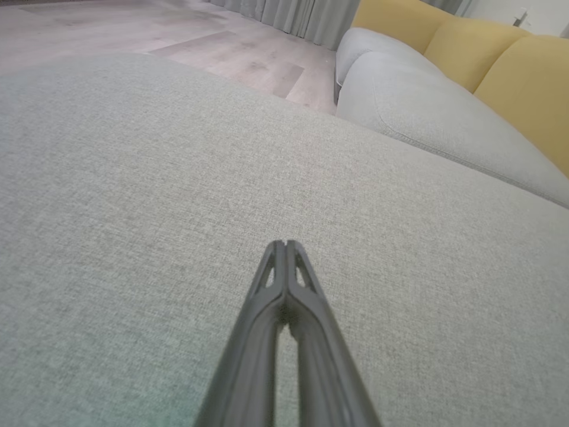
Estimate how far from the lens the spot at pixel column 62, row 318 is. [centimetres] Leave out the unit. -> 11.5
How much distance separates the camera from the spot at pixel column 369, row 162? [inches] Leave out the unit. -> 11.5
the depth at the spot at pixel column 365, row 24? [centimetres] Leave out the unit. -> 247.7
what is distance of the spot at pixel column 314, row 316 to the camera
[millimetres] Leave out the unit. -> 70
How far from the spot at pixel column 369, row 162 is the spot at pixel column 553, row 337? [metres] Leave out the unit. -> 0.196
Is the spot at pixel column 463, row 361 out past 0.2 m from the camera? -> No
